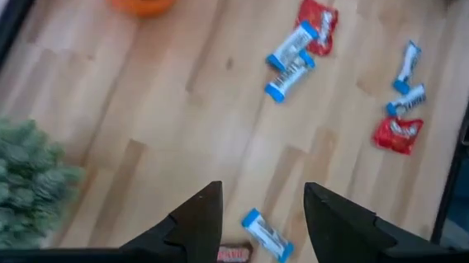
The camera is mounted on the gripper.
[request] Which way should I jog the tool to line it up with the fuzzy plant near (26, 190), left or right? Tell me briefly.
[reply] Looks like left.
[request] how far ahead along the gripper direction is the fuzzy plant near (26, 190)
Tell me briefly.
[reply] About 12.5 centimeters.
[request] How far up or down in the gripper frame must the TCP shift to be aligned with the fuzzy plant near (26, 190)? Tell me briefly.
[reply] Go 6.9 centimeters down.
